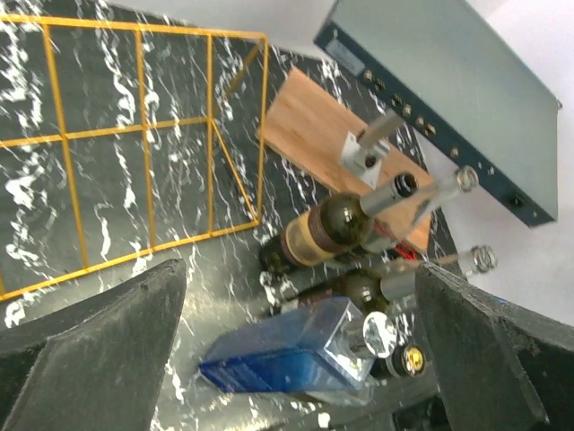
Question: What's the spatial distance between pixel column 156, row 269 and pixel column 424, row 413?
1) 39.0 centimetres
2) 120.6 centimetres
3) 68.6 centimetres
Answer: 3)

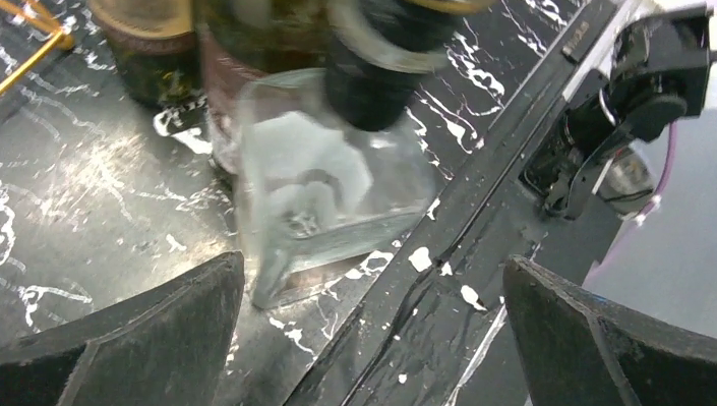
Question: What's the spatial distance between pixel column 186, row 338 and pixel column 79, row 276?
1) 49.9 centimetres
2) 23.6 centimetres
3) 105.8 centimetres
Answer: 2)

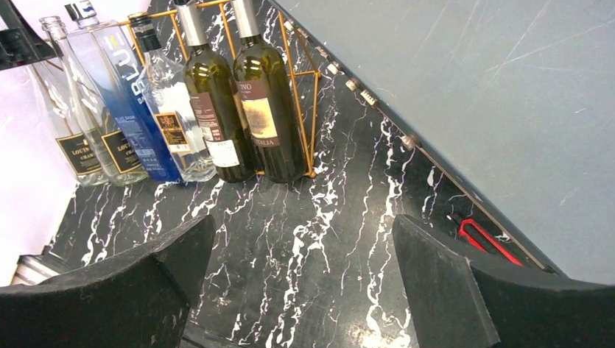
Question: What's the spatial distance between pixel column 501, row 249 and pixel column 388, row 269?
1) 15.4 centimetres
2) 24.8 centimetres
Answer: 1)

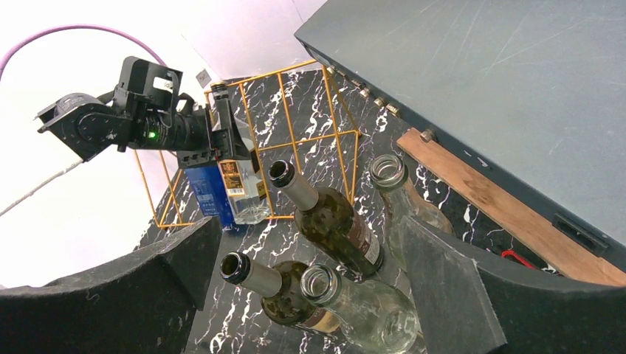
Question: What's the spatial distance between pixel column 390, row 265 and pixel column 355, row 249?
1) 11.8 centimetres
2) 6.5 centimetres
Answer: 1)

